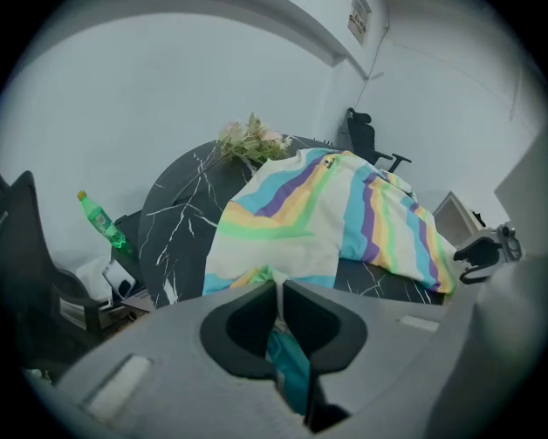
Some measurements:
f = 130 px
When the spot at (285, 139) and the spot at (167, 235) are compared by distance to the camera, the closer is the spot at (167, 235).
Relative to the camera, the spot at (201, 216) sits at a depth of 7.4 inches.
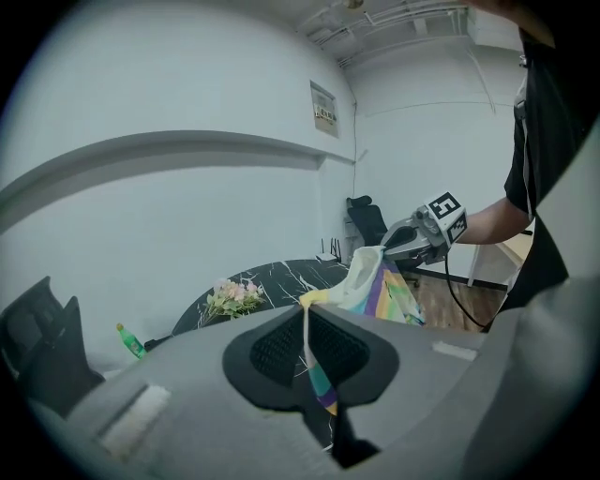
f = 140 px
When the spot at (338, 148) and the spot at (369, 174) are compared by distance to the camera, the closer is the spot at (338, 148).
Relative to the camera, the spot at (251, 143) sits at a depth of 34.0 inches.
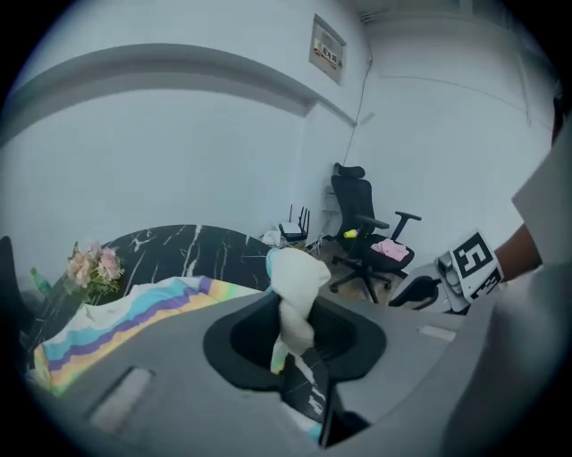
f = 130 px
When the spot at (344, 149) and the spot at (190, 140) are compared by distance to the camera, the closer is the spot at (190, 140).
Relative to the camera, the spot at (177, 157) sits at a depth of 20.8 inches.
